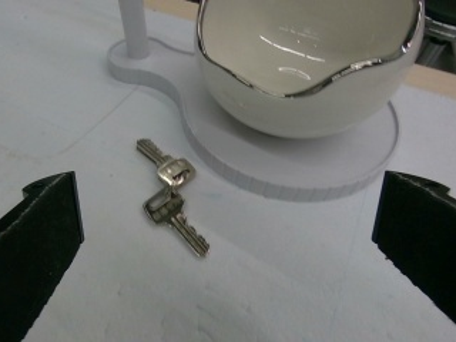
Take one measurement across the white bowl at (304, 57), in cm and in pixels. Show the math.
Actual span ≈ 11.3 cm
Edge pixels: (201, 69), (406, 69)
Span in the image = 406 − 201 = 205 px
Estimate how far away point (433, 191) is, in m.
0.075
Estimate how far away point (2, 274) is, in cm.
5.9
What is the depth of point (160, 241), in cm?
18.8
